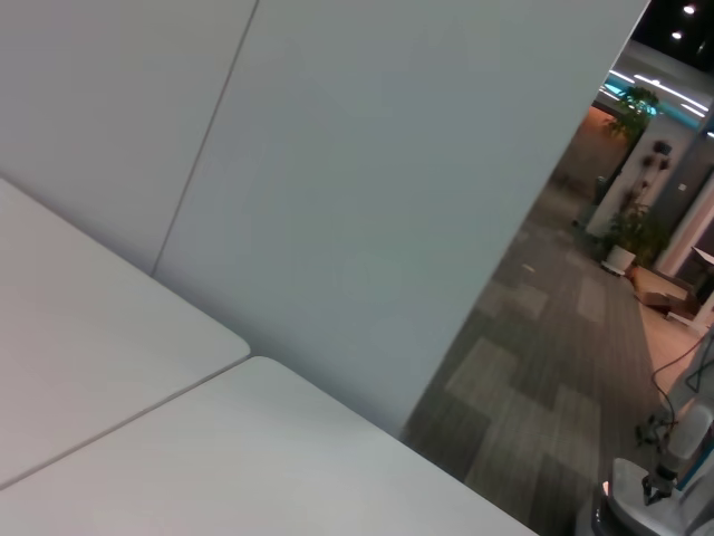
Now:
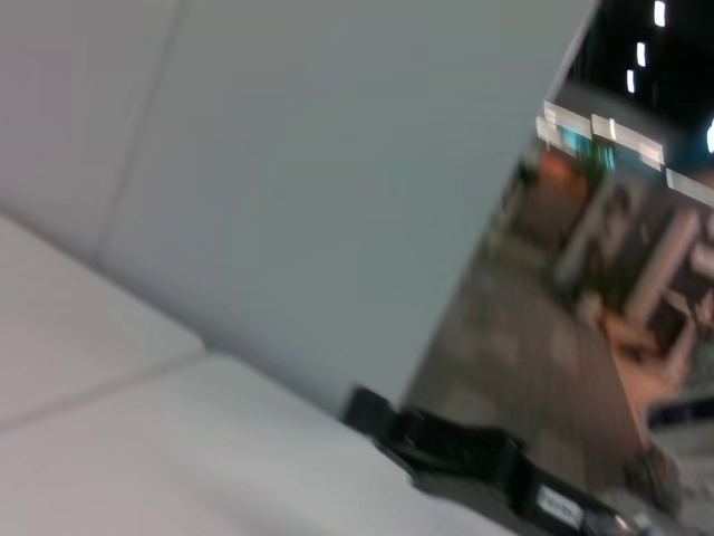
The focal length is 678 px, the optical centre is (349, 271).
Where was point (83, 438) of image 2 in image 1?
[158, 445]
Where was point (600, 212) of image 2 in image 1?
[638, 165]
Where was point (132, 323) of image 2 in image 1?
[189, 330]
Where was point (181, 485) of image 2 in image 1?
[235, 485]
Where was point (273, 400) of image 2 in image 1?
[308, 400]
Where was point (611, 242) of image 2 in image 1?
[648, 194]
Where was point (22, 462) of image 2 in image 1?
[116, 470]
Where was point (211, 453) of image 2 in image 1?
[258, 455]
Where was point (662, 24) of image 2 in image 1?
out of view
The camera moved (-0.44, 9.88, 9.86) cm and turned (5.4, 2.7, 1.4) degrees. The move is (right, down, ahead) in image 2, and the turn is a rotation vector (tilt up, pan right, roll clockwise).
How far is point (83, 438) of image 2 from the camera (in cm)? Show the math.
Match in image 1: (158, 445)
Lens distortion: small
Corrected for the turn = (158, 445) rotated by (-5.4, -2.7, -1.4) degrees = (122, 523)
Parallax in y = 523 - 438 = 85 px
Pixels from centre = 523 - 271 = 252 px
Depth = (focal length · move down - pixels from centre · move ahead) / parallax = (678 · 9.88 - 252 · 9.86) / 85 = (6698.64 - 2484.72) / 85 = 4213.92 / 85 = 49.6 cm
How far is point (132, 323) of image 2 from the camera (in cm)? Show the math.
Match in image 1: (189, 330)
Lens distortion: small
Corrected for the turn = (189, 330) rotated by (-5.4, -2.7, -1.4) degrees = (155, 401)
Parallax in y = 401 - 323 = 78 px
Pixels from centre = 401 - 271 = 130 px
Depth = (focal length · move down - pixels from centre · move ahead) / parallax = (678 · 9.88 - 130 · 9.86) / 78 = (6698.64 - 1281.8) / 78 = 5416.84 / 78 = 69.4 cm
